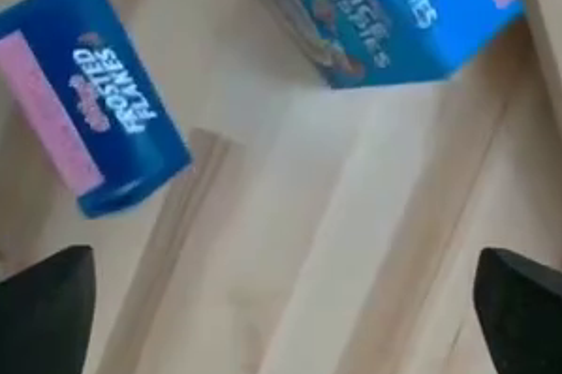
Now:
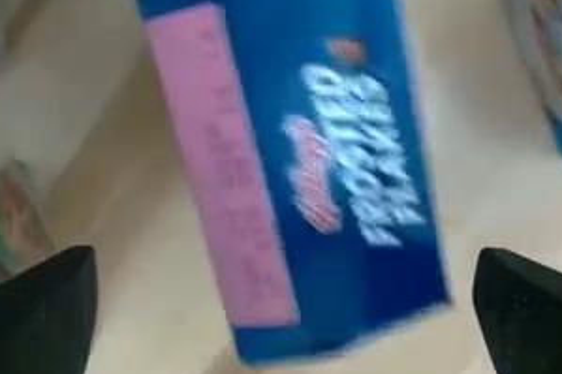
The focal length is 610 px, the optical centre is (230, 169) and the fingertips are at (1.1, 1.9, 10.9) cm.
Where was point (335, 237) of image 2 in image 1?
[108, 132]
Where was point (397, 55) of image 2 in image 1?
[121, 35]
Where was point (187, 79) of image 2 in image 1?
[14, 71]
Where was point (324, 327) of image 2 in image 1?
[118, 182]
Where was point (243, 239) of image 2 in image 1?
[64, 146]
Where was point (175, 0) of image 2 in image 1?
[0, 32]
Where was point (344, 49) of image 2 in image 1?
[88, 37]
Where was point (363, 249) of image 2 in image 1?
[126, 135]
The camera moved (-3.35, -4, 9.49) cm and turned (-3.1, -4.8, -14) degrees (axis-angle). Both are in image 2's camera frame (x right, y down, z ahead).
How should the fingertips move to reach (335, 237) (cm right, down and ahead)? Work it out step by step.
In image 1: (108, 132)
Lens distortion: small
With the camera's turn undone = (108, 132) rotated by (3.1, 4.8, 14) degrees = (176, 78)
Parallax in x = 176 − 335 = -159 px
Pixels from centre = 176 − 230 = -54 px
Depth = (focal length × move right − pixels from centre × move ahead) ÷ parallax = (610 × (-3.35) − (-54) × 9.49) ÷ (-159) = (-2043.5 − (-512.46)) ÷ (-159) = -1531.04 ÷ (-159) = 9.6 cm
Right of the camera = (x − centre x) × depth ÷ focal length = (335 − 230) × 9.6 ÷ 610 = 1.7 cm
Down from the camera = (y − centre y) × depth ÷ focal length = (237 − 169) × 9.6 ÷ 610 = 1.1 cm
From the fingertips = (right, down, depth) − fingertips = (1.7, 1.1, 9.6) − (1.1, 1.9, 10.9) = (0.6, -0.8, -1.3) cm
Between the fingers? maybe
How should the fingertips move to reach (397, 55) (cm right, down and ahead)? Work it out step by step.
In image 1: (121, 35)
Lens distortion: small
With the camera's turn undone = (121, 35) rotated by (3.1, 4.8, 14) degrees = (211, -15)
Parallax in x = 211 − 397 = -186 px
Pixels from centre = 211 − 230 = -19 px
Depth = (focal length × move right − pixels from centre × move ahead) ÷ parallax = (610 × (-3.35) − (-19) × 9.49) ÷ (-186) = (-2043.5 − (-180.31)) ÷ (-186) = -1863.19 ÷ (-186) = 10.0 cm
Right of the camera = (x − centre x) × depth ÷ focal length = (397 − 230) × 10.0 ÷ 610 = 2.7 cm
Down from the camera = (y − centre y) × depth ÷ focal length = (55 − 169) × 10.0 ÷ 610 = -1.9 cm
From the fingertips = (right, down, depth) − fingertips = (2.7, -1.9, 10.0) − (1.1, 1.9, 10.9) = (1.6, -3.8, -0.9) cm
Between the fingers? no
